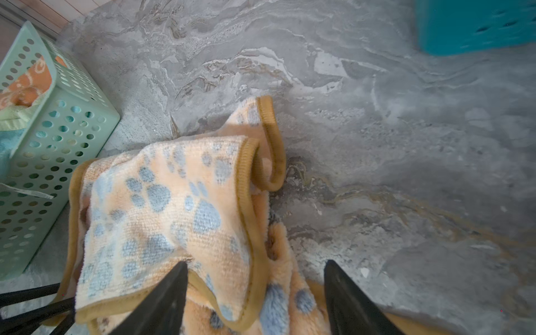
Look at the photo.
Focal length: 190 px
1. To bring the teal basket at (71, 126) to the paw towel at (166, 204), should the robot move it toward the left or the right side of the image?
right
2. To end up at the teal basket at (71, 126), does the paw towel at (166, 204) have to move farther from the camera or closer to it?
farther
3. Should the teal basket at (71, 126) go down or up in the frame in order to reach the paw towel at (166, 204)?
down
